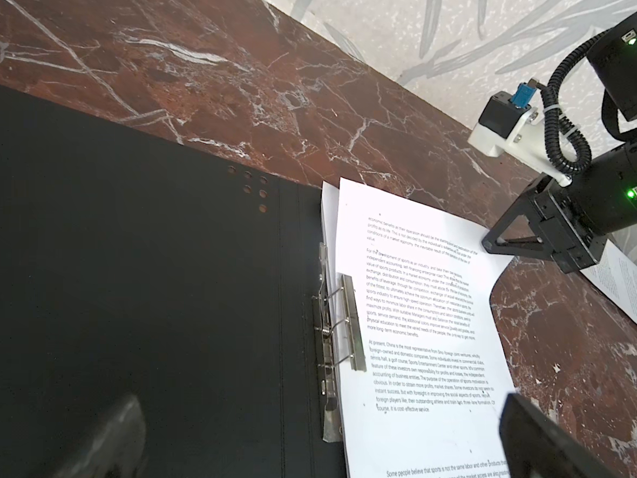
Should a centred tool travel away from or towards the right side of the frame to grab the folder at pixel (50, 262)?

Away from.

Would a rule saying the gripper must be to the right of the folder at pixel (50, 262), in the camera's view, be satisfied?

Yes.

